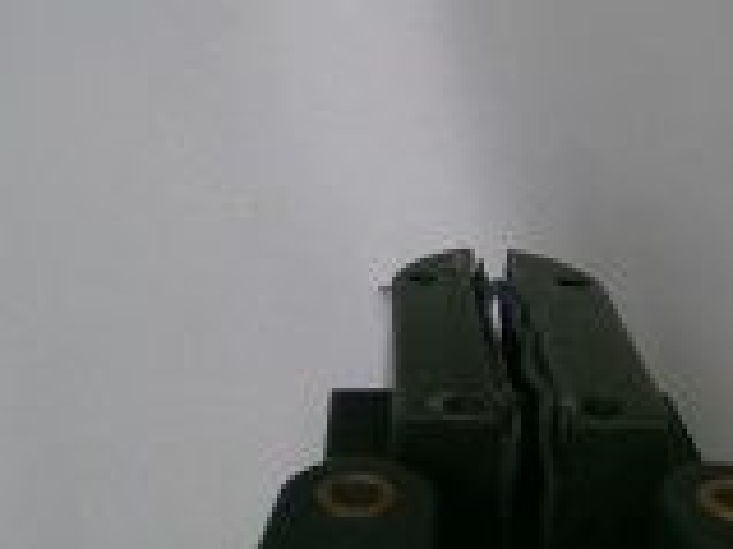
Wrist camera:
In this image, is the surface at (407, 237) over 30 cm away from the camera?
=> nope
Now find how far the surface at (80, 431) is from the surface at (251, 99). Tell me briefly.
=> About 5.9 cm, straight-line.
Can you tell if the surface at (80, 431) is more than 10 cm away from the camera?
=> yep
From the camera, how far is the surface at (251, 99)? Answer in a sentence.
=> The depth is 16.4 cm.
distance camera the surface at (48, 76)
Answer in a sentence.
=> Its depth is about 17.1 cm.
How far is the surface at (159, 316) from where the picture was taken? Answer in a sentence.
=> The camera is 15.9 cm from the surface at (159, 316).
